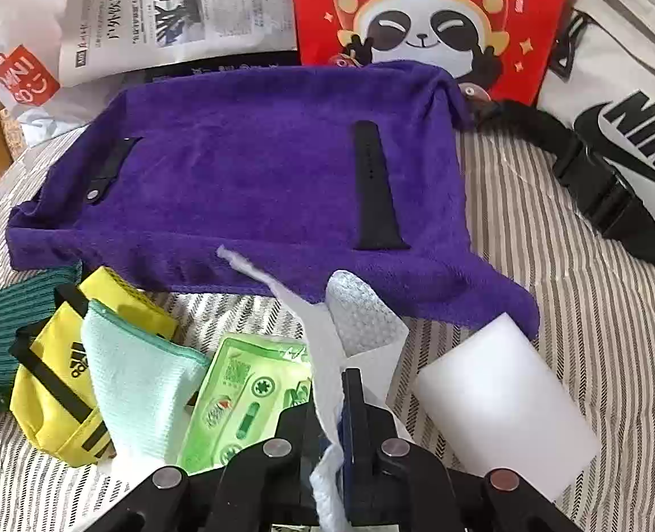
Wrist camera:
- the depth at the mint cloth located at 140,386? Round it. Reply in plain English.
- From the look of it, the mint cloth located at 140,386 is 5in from the camera.
- What distance is there between the green wipes pack located at 249,397 and the white foam block located at 505,403? Round it. Reply in plain English.
- The real-world distance between the green wipes pack located at 249,397 and the white foam block located at 505,403 is approximately 4in.
- How far does the camera sit from the green wipes pack located at 249,397? Round it. Reply in plain English.
- The camera is separated from the green wipes pack located at 249,397 by 5in.
- How far is the yellow pouch located at 61,386 from where the picture was taken? Round it. Reply in plain English.
- In camera coordinates, the yellow pouch located at 61,386 has a depth of 5in.
- what is distance of the spot at pixel 522,365 to the camera
Round it. Reply in plain English.
- Looking through the camera, the spot at pixel 522,365 is about 5in away.
- Judging from the image, how far is the purple towel located at 260,181 from the spot at pixel 448,60? Round it. Reply in plain English.
- The 3D distance between the purple towel located at 260,181 and the spot at pixel 448,60 comes to 8in.
- What is the distance between the camera and the purple towel located at 260,181? Round it. Reply in plain English.
- Along the camera's viewing axis, the purple towel located at 260,181 is 9in out.
- What's the distance from my viewpoint to the spot at pixel 573,496? Round it. Reply in plain English.
- The distance from the camera to the spot at pixel 573,496 comes out to 4in.
